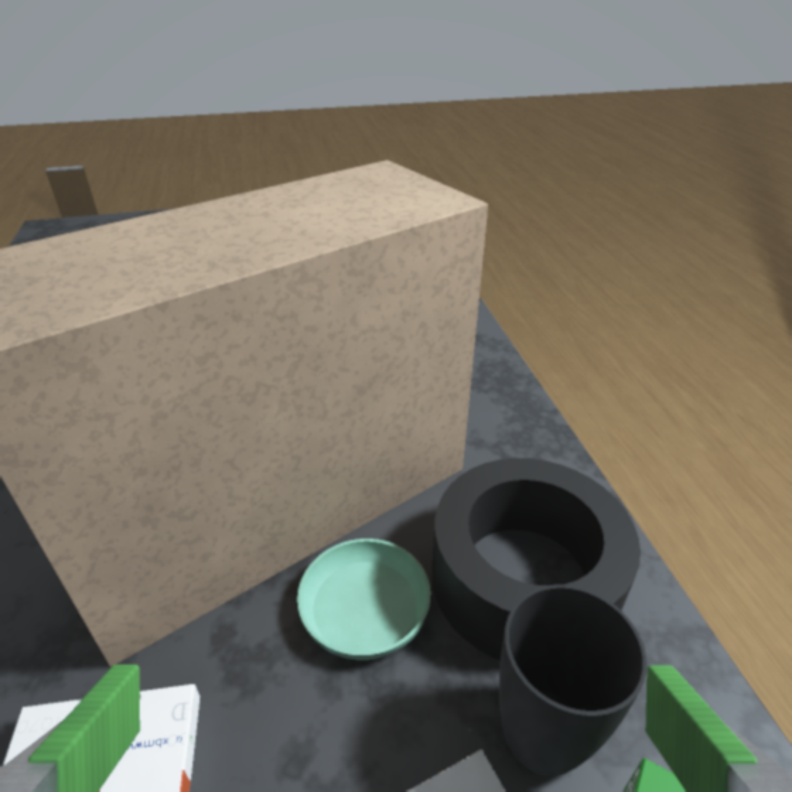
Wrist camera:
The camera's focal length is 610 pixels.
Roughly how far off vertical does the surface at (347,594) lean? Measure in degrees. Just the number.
90
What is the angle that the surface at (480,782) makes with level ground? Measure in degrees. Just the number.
0
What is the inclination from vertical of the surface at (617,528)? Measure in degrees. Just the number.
90
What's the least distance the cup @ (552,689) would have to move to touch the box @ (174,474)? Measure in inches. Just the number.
5
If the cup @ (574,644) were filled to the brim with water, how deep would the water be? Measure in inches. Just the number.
3
